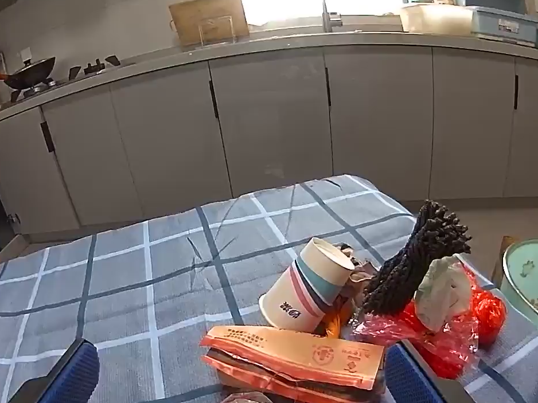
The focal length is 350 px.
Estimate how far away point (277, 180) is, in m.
1.421
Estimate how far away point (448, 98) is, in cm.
111.3
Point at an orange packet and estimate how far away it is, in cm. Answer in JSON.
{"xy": [298, 355], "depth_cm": 29.0}
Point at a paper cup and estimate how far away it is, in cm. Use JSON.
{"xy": [308, 288], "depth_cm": 32.1}
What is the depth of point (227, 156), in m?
1.386
